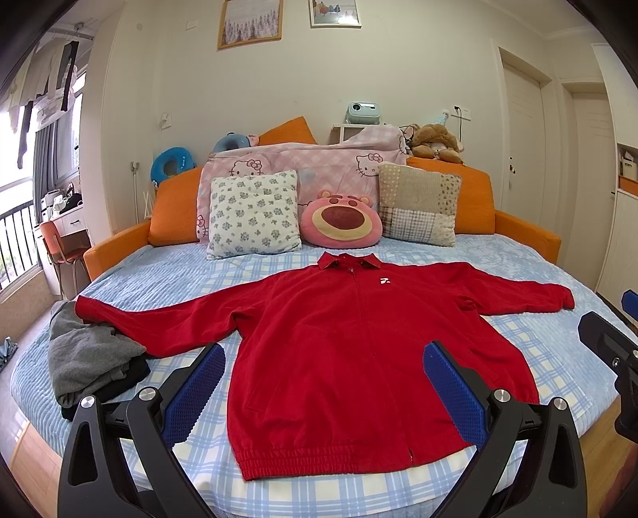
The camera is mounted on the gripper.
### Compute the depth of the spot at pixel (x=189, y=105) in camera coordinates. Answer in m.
1.152 m

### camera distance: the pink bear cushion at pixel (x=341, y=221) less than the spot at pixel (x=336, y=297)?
nope

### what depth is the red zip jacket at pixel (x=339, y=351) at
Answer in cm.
41.3 cm

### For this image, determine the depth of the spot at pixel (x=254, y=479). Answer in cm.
22.4 cm

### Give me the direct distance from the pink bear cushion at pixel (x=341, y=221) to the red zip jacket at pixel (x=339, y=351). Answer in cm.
67.0 cm

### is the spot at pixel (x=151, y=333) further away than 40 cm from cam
yep

